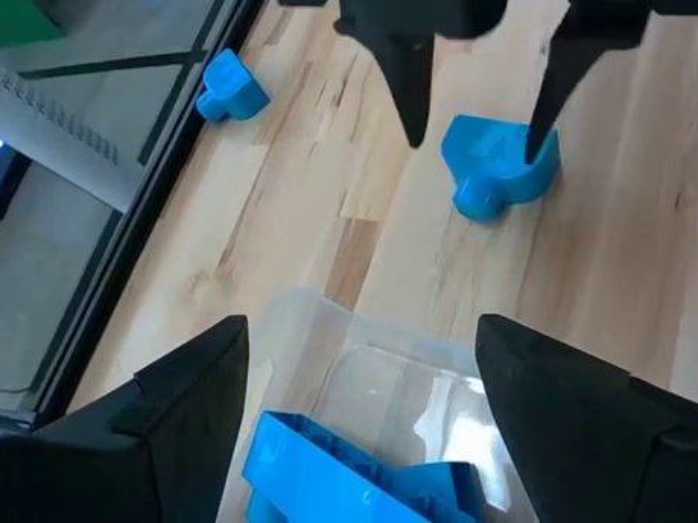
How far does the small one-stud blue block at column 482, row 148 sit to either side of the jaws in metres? right 0.089
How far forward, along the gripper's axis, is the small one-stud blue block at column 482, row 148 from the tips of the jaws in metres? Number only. 0.203
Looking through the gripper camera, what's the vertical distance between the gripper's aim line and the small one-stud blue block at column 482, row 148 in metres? up 0.014
